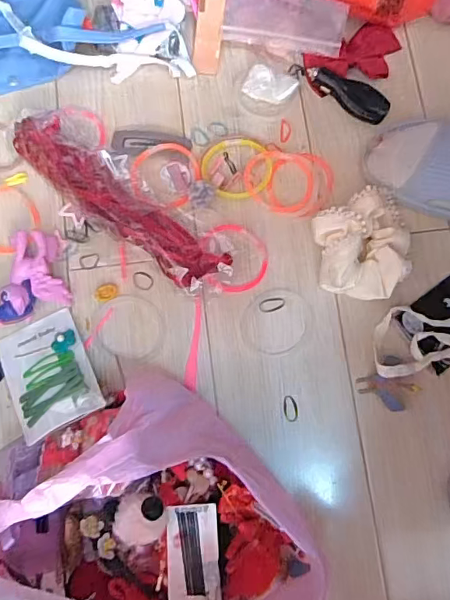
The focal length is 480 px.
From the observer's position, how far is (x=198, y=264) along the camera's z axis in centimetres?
44.6

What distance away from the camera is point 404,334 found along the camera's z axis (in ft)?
1.53

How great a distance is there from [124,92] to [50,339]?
0.27 meters

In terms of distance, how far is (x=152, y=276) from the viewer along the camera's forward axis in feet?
1.56

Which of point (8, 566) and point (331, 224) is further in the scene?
point (331, 224)

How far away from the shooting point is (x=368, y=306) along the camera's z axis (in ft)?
1.55

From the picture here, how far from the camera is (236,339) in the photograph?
18.28 inches

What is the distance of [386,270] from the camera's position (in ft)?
1.50

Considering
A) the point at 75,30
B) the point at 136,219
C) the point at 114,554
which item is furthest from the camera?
the point at 75,30

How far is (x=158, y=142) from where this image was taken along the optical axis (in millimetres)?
493

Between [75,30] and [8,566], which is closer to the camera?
[8,566]

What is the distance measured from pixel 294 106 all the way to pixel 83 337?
0.33 m

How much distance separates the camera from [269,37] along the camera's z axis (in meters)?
0.50

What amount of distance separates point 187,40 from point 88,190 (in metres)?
0.22

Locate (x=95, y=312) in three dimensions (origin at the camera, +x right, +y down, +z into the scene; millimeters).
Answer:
(-126, 12, 466)

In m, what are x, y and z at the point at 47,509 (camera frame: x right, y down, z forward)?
(-0.099, 0.117, 0.268)

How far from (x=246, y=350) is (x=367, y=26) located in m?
0.38

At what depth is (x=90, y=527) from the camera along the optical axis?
0.36 meters

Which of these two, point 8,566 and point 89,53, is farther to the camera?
point 89,53

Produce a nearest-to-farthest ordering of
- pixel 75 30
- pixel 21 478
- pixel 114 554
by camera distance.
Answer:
1. pixel 114 554
2. pixel 21 478
3. pixel 75 30

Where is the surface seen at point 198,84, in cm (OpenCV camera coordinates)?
(-2.9, -23.3, 51.8)

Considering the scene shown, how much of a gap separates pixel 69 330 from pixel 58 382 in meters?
0.05

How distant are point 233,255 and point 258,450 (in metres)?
0.18
